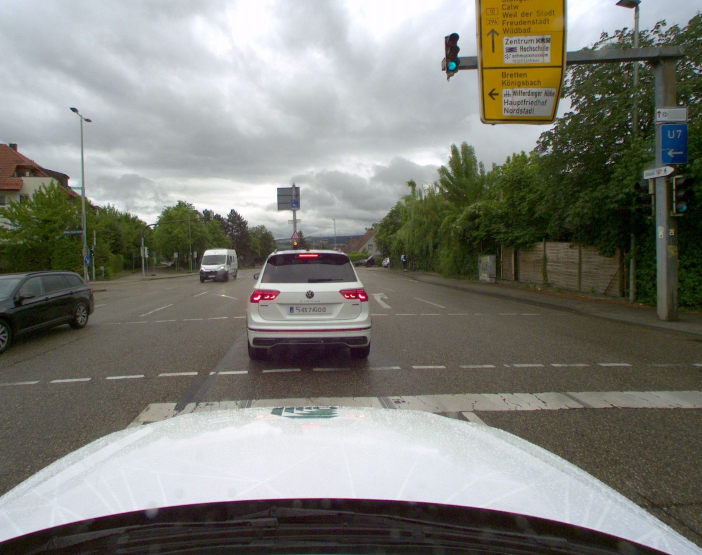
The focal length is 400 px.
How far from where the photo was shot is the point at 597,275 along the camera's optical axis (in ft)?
49.5

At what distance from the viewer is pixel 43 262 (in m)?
30.9

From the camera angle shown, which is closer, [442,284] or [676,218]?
[676,218]

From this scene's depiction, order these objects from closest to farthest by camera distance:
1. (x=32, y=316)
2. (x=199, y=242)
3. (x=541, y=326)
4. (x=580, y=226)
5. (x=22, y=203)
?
1. (x=32, y=316)
2. (x=541, y=326)
3. (x=580, y=226)
4. (x=22, y=203)
5. (x=199, y=242)

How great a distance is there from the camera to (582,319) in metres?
10.8

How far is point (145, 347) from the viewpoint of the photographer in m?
6.76

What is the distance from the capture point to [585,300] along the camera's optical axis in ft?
45.1

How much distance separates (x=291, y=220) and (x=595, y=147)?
84.9ft

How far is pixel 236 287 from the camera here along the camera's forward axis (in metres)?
21.1

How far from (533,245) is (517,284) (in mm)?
1998

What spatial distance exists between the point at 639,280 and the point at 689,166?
13.2ft

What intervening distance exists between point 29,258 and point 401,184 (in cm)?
3465

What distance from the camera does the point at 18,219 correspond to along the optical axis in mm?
29327

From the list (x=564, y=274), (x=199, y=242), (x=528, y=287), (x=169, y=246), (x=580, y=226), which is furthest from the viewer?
(x=199, y=242)

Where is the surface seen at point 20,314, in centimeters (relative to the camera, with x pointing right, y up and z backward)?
(-651, -73, -715)

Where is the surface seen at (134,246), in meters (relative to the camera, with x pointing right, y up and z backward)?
(-32.95, 4.59, -56.78)

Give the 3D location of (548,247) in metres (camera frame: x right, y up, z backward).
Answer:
(7.81, 1.26, -17.49)

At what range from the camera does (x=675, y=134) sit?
33.4 feet

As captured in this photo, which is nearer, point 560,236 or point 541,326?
point 541,326

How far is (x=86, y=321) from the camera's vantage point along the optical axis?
9689 millimetres

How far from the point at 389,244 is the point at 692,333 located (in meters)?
39.0

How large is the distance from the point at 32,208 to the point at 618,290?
4044cm

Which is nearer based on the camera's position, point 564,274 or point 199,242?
point 564,274
